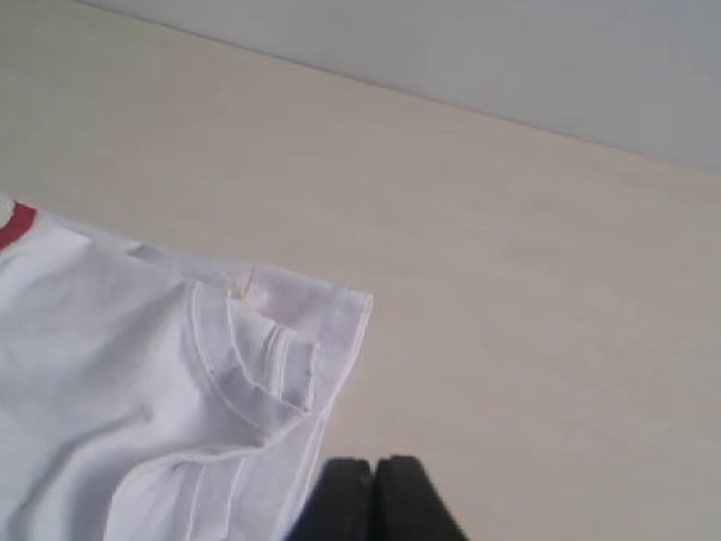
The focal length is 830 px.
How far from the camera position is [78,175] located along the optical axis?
22.52 inches

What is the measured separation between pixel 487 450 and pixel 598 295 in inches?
5.81

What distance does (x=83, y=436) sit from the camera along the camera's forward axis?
40.3 cm

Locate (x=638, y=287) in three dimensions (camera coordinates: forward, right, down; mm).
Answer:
(547, 182, 11)

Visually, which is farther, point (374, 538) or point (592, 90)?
point (592, 90)

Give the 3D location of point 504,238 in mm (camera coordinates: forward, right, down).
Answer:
(568, 98, -22)

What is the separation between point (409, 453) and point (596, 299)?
0.576 ft

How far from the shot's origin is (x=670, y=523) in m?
0.426

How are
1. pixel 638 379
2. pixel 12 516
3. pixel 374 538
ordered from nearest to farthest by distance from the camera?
pixel 374 538 < pixel 12 516 < pixel 638 379

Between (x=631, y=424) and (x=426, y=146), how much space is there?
0.264 meters

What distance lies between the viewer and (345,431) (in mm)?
445

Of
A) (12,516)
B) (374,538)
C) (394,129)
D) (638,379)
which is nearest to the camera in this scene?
(374,538)

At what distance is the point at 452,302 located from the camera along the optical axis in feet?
1.710

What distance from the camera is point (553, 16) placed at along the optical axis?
0.579 metres

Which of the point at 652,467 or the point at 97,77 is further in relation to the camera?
the point at 97,77

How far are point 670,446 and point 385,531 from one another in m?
0.408

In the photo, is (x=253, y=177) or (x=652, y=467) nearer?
(x=652, y=467)

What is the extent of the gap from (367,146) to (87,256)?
0.765 ft

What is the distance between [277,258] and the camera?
53.5 centimetres

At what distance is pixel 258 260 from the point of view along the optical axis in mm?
533

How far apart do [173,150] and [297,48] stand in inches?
5.78

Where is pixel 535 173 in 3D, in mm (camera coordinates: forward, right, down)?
(621, 130, -72)

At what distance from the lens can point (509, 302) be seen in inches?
20.71
